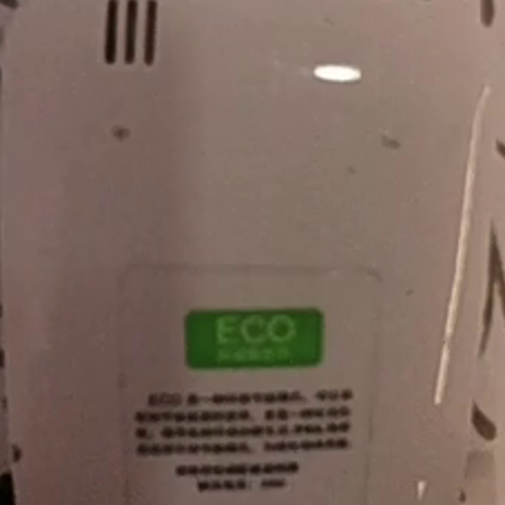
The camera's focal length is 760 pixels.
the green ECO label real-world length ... 0.015 metres
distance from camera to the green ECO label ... 0.079 metres
